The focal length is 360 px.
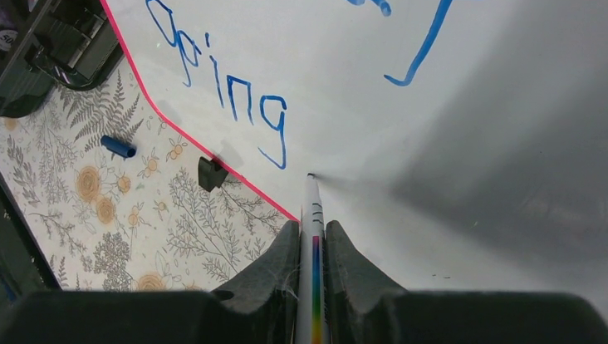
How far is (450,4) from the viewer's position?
95mm

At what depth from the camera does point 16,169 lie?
0.464m

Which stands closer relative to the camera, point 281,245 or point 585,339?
point 585,339

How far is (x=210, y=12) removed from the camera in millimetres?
170

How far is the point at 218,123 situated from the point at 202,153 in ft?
0.321

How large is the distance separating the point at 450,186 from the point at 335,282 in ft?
0.240

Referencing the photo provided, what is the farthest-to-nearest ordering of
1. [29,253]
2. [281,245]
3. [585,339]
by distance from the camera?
[29,253] > [281,245] > [585,339]

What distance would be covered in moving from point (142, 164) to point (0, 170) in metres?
0.264

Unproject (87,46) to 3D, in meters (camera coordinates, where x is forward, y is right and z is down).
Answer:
(0.381, -0.225, -0.131)

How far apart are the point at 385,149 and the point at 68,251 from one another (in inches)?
16.35

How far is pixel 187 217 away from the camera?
34.1 cm

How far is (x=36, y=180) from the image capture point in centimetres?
44.6

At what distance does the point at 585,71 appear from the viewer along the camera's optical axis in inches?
3.29

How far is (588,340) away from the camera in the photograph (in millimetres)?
30

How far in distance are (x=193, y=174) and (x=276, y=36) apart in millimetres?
220

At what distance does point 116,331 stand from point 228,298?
3.8 cm

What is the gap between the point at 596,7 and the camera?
0.247 feet

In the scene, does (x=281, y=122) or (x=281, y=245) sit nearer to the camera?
(x=281, y=245)

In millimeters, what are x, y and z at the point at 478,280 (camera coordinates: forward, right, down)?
(160, 80, 50)

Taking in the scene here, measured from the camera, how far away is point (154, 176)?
362 millimetres

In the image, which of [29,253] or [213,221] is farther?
[29,253]

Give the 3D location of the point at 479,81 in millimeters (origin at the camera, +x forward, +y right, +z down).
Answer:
(103, 51, -26)

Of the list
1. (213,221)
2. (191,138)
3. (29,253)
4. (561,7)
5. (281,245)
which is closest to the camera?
(561,7)
